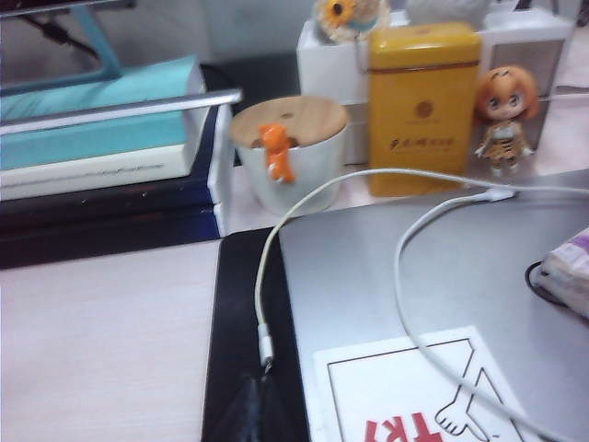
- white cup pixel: (290,166)
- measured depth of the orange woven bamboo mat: Not in this picture
